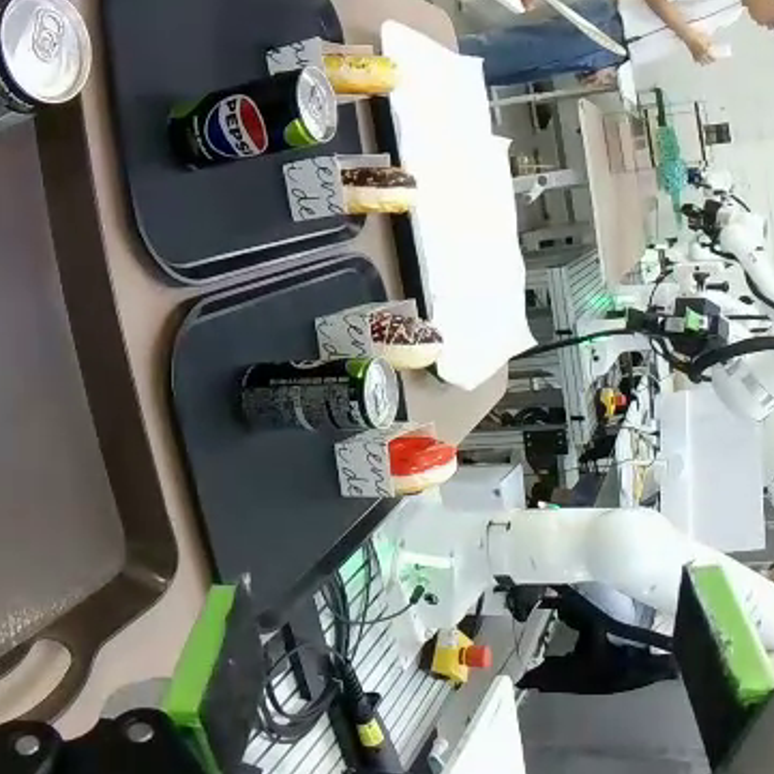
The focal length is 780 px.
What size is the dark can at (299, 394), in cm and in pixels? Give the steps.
Physical size: about 11.7 cm
Opposite edges: (241, 394), (397, 394)
Size in pixels = 397 - 241 = 156 px
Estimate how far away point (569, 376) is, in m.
2.796
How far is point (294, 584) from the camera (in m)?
0.624
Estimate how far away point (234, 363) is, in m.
0.580
